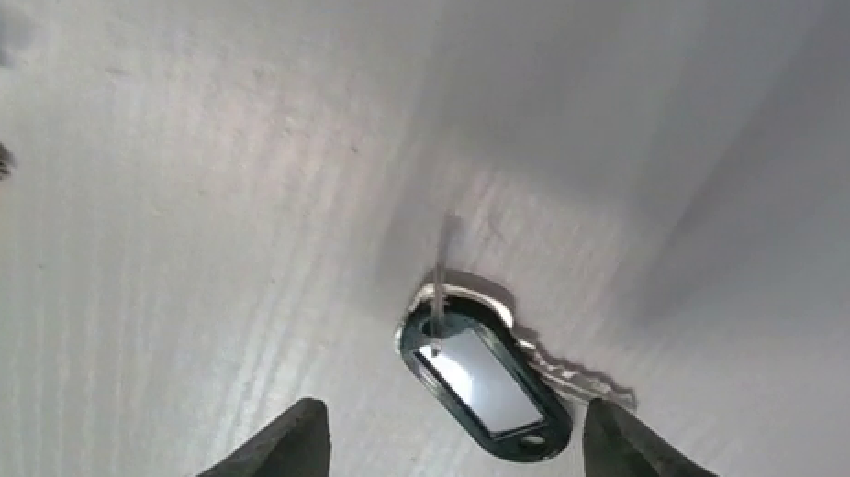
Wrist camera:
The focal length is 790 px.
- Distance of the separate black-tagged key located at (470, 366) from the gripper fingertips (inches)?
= 0.7
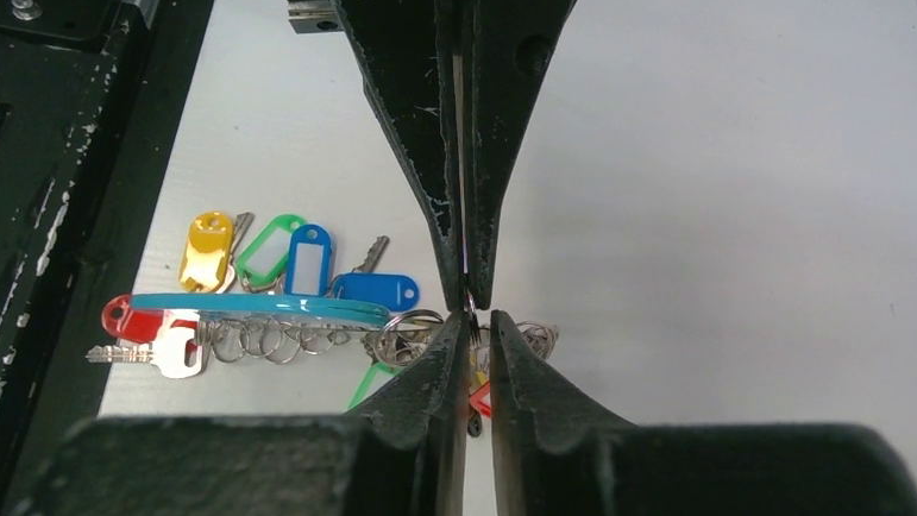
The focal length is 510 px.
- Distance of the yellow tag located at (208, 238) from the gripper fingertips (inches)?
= 8.1
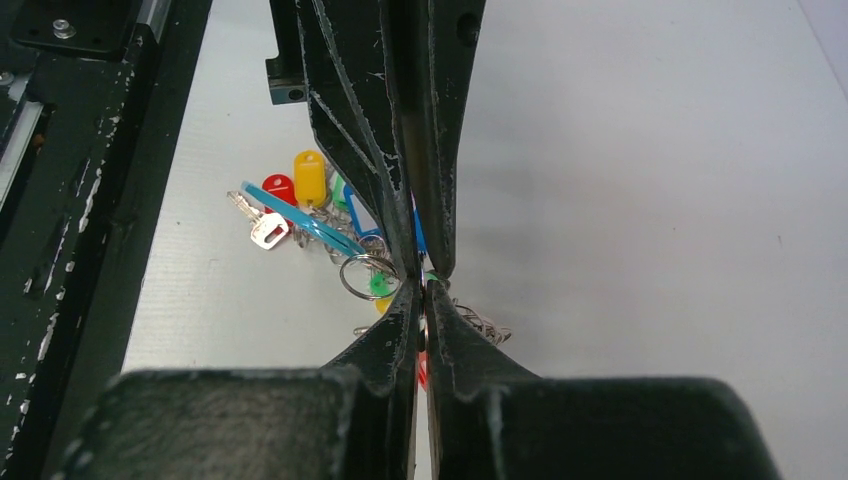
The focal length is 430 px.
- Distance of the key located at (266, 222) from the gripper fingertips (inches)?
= 7.5
